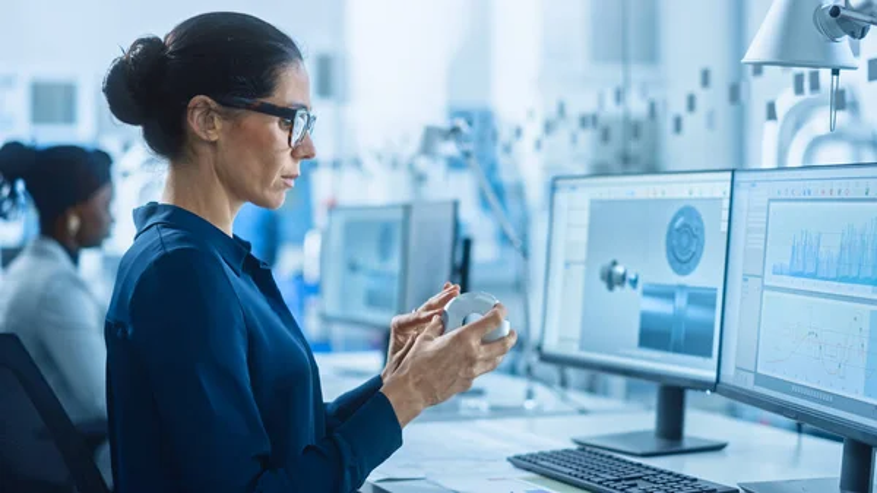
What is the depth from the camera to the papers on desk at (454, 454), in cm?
195.1
